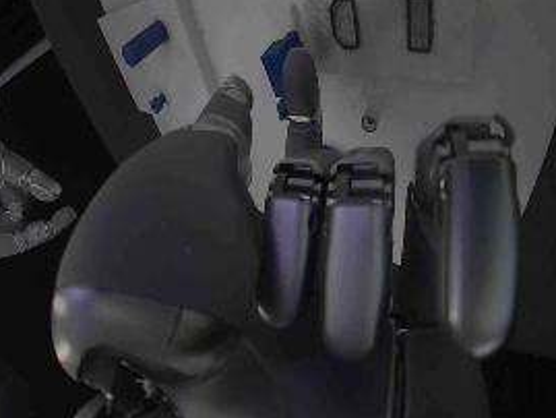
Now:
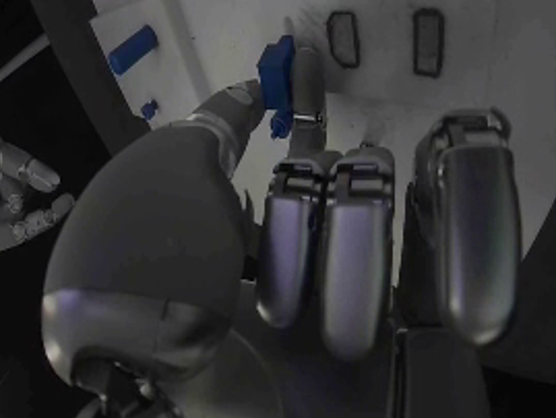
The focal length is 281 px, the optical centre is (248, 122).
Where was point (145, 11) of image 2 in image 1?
[156, 6]
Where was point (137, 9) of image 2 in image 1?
[148, 5]
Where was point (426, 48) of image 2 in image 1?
[418, 27]
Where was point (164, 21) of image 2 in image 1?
[175, 15]
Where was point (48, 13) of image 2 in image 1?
[50, 17]
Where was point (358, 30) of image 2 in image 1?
[358, 14]
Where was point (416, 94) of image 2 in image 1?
[410, 69]
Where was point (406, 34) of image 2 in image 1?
[400, 15]
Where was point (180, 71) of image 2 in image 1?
[190, 63]
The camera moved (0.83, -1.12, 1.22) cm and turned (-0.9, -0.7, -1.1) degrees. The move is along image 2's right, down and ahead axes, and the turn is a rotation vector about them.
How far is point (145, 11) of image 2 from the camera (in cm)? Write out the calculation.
In image 1: (156, 6)
Lens distortion: too large to triangulate
Depth by eye ≈ 19.2 cm
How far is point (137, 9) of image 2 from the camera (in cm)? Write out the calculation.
In image 1: (148, 5)
Lens distortion: too large to triangulate
Depth by eye ≈ 19.7 cm
